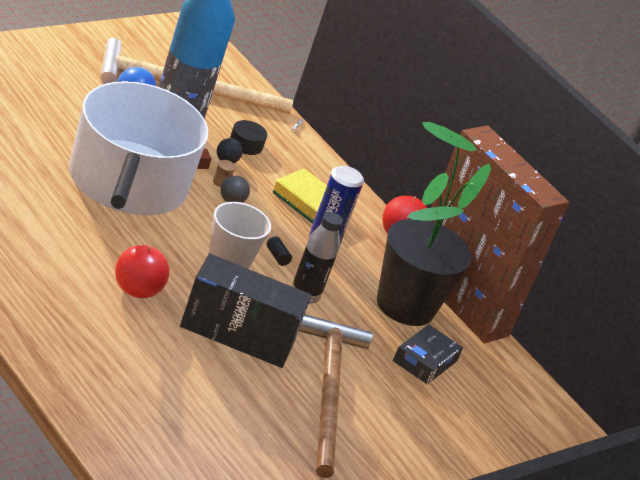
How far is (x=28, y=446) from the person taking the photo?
359.5 centimetres

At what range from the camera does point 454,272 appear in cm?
305.2

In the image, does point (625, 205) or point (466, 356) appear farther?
point (625, 205)

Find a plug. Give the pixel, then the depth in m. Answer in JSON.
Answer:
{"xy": [278, 250], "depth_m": 3.141}

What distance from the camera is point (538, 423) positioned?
3.020 meters

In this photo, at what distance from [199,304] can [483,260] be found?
0.467m

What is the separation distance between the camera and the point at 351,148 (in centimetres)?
392.5

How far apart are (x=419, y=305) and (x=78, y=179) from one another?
1.857 ft

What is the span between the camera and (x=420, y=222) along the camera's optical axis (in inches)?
123.32

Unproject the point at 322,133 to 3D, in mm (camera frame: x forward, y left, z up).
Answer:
(3988, -5, 210)

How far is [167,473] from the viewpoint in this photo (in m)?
2.704

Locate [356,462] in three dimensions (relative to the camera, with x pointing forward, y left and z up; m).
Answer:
(2.832, -0.051, -0.311)

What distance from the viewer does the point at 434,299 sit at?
3083 mm

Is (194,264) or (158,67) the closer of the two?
(194,264)

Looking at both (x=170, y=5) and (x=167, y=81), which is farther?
(x=170, y=5)

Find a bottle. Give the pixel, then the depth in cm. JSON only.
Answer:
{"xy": [319, 257], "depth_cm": 303.9}

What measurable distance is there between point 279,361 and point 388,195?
973mm

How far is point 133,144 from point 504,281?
25.84 inches

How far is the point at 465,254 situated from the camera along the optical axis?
309.8 cm
